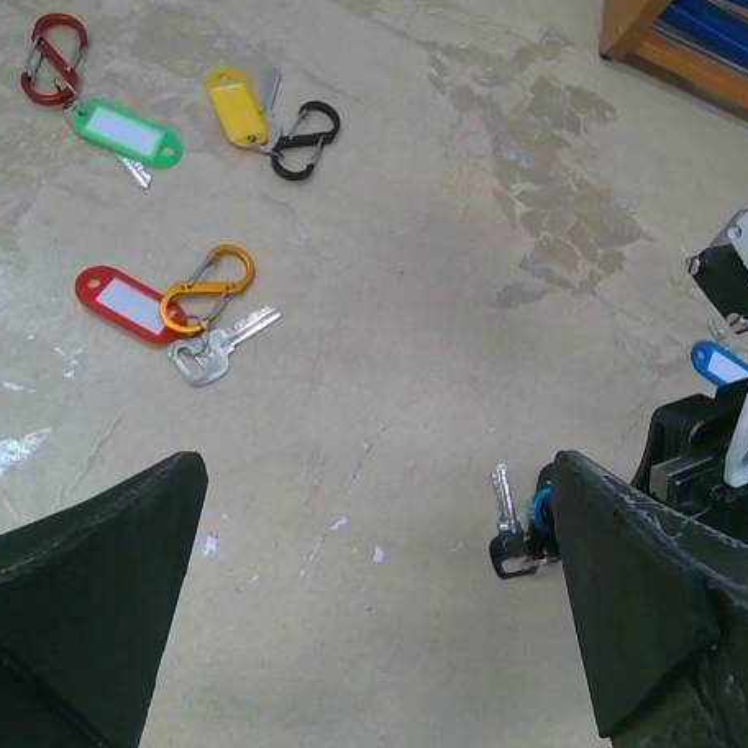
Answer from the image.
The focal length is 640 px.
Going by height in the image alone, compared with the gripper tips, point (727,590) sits lower.
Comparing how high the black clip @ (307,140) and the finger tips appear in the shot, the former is higher.
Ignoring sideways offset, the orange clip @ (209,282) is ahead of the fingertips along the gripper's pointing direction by 0.141m.
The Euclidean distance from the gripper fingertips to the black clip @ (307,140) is 0.228m.
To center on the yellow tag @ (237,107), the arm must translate left.
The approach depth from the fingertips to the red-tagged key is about 0.124m.
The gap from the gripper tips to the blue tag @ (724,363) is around 0.295m.
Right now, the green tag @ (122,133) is 0.235m from the gripper tips.
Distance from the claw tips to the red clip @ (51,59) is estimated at 0.274m.
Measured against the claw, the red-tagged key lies left.
